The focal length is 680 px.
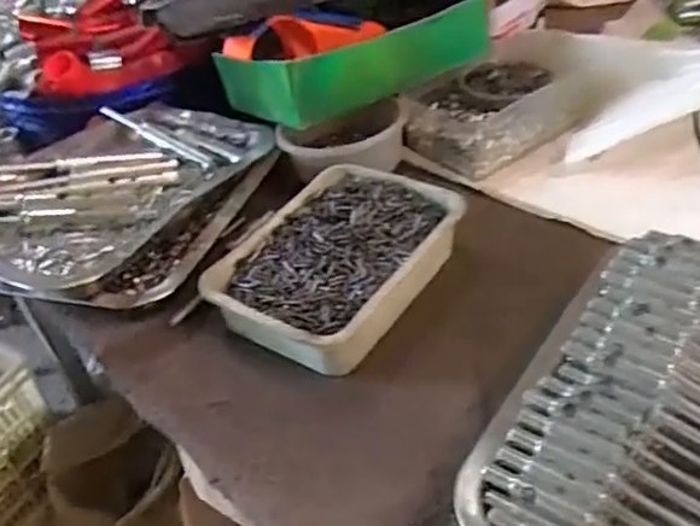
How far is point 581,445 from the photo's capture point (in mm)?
330

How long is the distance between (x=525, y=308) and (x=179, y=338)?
9.58 inches

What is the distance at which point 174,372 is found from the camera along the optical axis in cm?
45.7

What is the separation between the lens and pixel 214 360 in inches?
18.35

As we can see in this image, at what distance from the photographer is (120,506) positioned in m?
1.033

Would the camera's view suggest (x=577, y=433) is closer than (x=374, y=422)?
Yes

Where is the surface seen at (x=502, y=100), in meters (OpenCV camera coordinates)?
(0.131, -0.140, 0.587)

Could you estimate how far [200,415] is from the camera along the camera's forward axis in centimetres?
42.8

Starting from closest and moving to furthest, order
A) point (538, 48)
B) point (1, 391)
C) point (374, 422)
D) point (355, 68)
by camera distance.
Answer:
1. point (374, 422)
2. point (538, 48)
3. point (355, 68)
4. point (1, 391)

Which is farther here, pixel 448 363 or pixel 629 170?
pixel 629 170

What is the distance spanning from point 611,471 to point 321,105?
42.2cm

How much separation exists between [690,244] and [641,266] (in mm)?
39

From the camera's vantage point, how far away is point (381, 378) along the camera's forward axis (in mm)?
442

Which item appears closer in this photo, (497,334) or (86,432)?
(497,334)

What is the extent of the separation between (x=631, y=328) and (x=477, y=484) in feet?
0.394

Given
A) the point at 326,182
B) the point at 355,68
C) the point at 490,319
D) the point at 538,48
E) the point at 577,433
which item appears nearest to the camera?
the point at 577,433

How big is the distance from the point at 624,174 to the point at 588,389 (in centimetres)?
26.8

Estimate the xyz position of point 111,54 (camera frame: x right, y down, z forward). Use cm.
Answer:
(-24.2, -21.1, 69.3)

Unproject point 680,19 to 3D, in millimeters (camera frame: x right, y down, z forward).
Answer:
(361, -266, 746)

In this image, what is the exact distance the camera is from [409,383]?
1.441 feet

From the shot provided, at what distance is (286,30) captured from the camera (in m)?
0.648

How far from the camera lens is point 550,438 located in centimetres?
33.4

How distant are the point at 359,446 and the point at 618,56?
1.273 ft
